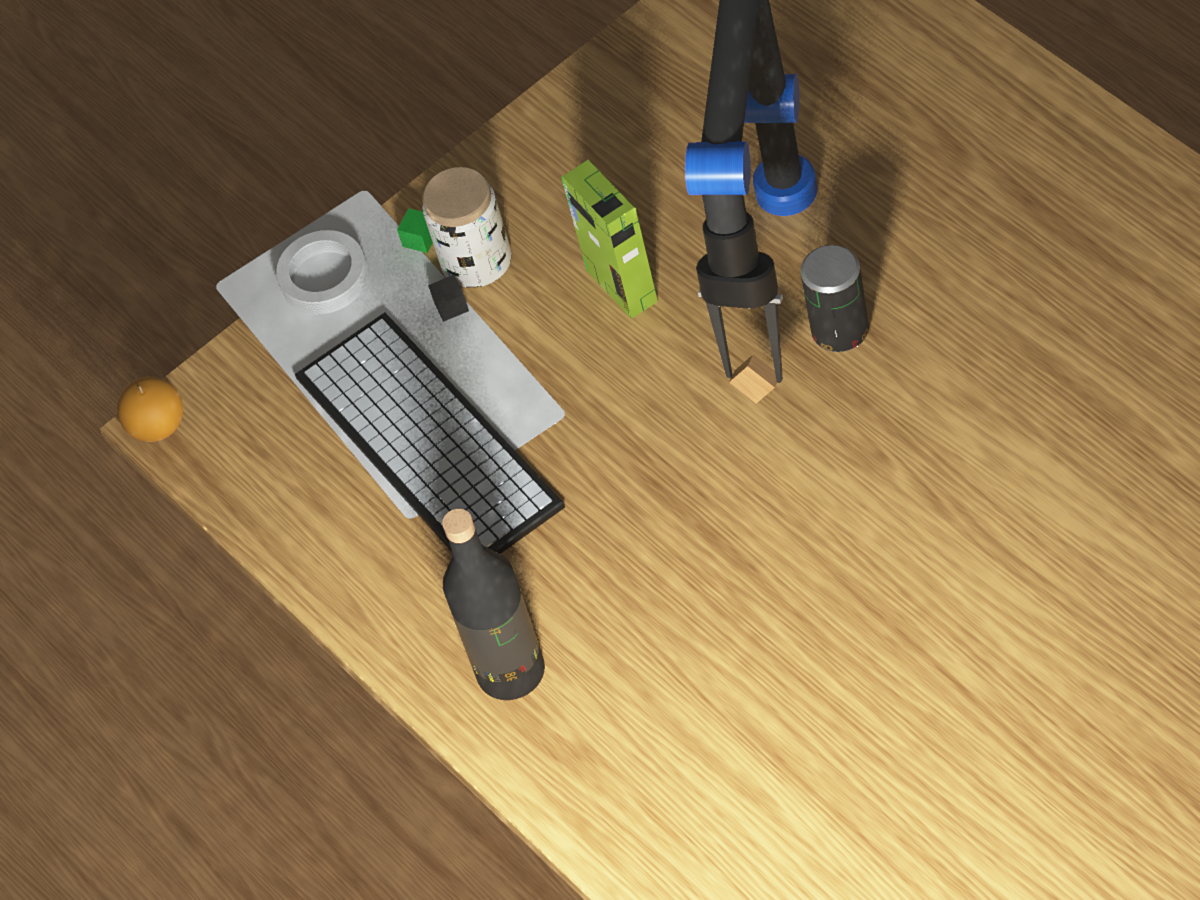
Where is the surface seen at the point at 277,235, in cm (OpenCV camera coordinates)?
(-49.8, -33.1, 505.0)

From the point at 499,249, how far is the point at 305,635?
1.016 meters

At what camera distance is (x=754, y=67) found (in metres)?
3.611

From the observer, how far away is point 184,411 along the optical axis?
380.4 cm

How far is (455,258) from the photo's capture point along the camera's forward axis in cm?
378.6

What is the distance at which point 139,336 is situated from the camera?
4.983m

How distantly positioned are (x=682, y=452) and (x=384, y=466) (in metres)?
0.338

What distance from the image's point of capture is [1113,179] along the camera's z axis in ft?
12.400

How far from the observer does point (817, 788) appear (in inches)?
133.97

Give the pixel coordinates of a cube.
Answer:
[448, 298]

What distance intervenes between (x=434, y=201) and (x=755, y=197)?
1.265ft

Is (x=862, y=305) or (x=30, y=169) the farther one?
(x=30, y=169)

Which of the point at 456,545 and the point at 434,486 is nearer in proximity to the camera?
the point at 456,545

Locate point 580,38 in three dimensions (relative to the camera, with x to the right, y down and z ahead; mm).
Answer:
(-31, -651, 5177)

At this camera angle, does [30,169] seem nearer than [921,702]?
No

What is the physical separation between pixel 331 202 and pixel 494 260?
1.309 metres

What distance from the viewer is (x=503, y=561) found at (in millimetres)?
3377

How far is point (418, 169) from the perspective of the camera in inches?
199.98
